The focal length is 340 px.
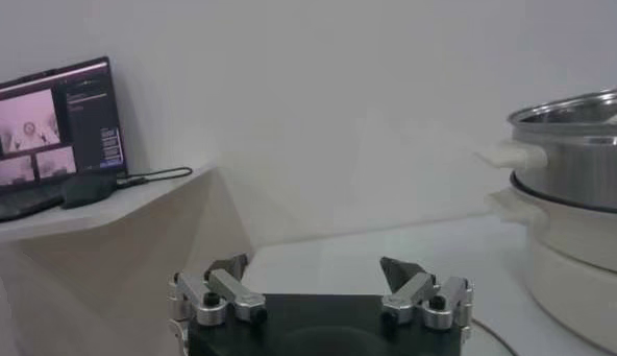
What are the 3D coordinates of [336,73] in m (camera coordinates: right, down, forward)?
(0.053, -0.203, 0.670)

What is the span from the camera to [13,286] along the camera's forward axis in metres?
0.892

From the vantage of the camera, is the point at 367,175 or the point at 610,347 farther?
the point at 367,175

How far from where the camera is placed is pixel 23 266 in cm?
87.4

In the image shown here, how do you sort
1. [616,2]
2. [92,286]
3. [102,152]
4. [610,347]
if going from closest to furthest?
1. [610,347]
2. [616,2]
3. [102,152]
4. [92,286]

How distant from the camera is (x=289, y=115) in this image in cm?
70.0

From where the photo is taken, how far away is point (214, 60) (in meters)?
0.700

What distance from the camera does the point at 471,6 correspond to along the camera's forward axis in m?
0.615

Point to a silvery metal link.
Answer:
[237, 293]

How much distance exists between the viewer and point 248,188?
2.444ft

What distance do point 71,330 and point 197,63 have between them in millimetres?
782

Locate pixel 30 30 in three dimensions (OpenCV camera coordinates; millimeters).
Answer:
(-622, -328, 747)

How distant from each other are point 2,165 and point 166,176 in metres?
0.498

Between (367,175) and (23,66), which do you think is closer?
(367,175)

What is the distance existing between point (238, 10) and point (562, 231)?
64.1 cm

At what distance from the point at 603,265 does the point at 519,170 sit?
10.8 centimetres

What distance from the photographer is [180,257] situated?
80.2 centimetres

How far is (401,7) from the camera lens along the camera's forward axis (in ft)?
2.072
